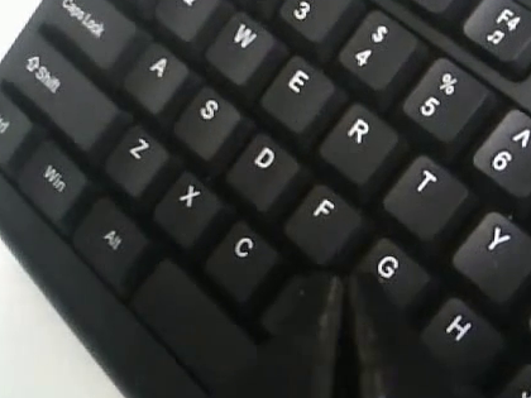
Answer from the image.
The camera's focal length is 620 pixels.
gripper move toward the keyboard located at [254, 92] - Left: 2.1 cm, up: 4.0 cm, forward: 4.8 cm.
